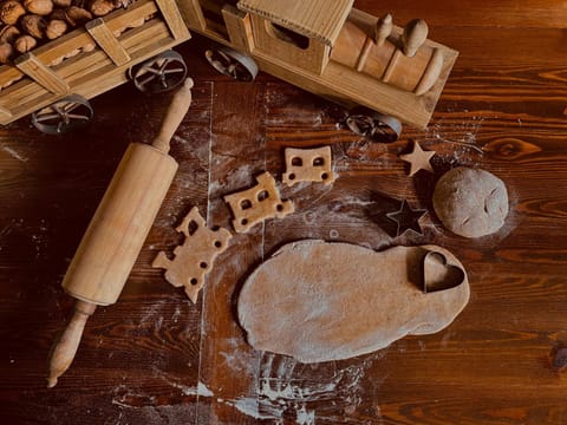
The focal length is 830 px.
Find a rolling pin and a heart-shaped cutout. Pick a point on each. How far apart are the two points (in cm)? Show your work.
Rolling pin: pixel (118, 231), depth ~ 100.1 cm
Heart-shaped cutout: pixel (440, 273), depth ~ 108.0 cm
Offset across the image ~ 40.8 cm
Depth offset = 108.0 - 100.1 = 7.9 cm
Total distance = sqrt(offset across the image**2 + depth offset**2) = sqrt(40.8**2 + 7.9**2) = 41.6 cm
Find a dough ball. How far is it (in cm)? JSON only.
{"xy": [470, 202], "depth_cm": 105.7}
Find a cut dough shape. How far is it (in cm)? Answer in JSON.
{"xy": [346, 298], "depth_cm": 108.0}
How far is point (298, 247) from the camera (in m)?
1.087
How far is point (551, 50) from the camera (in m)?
1.137
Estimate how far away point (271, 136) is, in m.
1.117
